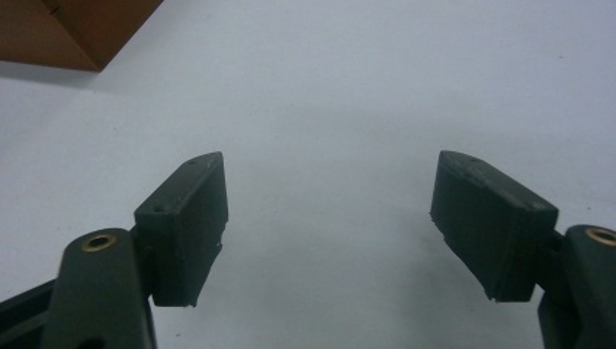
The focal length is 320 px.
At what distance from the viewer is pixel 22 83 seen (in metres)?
0.184

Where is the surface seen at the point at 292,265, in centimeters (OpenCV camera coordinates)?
(-0.5, 3.3, 11.5)

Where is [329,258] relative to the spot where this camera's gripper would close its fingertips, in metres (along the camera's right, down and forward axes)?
(-0.001, 0.024, 0.003)

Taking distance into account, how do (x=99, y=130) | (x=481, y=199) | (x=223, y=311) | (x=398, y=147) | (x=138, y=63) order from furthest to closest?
(x=138, y=63) > (x=99, y=130) > (x=398, y=147) > (x=223, y=311) > (x=481, y=199)

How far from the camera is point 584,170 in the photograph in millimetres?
125

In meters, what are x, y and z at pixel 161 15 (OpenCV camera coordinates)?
(-0.096, -0.105, 0.208)

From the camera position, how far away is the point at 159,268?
68 mm

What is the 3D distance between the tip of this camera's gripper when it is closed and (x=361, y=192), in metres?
0.020

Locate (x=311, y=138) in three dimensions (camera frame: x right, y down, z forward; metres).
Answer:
(0.002, -0.016, 0.144)

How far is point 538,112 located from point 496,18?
0.231 feet

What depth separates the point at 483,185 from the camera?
7.5cm

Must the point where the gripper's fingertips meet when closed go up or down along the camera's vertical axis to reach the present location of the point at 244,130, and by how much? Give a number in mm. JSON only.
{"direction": "up", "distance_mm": 27}

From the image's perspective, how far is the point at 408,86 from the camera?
0.510 ft

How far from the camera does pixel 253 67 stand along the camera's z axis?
0.172 metres

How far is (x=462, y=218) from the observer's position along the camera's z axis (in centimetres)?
8.3

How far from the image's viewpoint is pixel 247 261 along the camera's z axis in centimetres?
11.7

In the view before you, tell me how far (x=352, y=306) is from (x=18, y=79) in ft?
0.747

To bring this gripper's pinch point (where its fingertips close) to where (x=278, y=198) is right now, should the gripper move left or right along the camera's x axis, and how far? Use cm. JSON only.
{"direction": "left", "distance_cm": 2.1}

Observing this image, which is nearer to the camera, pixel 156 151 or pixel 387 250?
pixel 387 250

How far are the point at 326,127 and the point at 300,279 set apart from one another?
0.070 m

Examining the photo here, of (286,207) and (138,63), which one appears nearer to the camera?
(286,207)

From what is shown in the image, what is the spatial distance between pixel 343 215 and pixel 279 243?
0.088 feet

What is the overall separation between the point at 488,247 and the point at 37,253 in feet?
0.527

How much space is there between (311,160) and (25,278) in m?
0.121

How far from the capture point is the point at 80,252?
0.199 feet

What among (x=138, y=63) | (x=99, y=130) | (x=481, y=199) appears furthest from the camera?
(x=138, y=63)
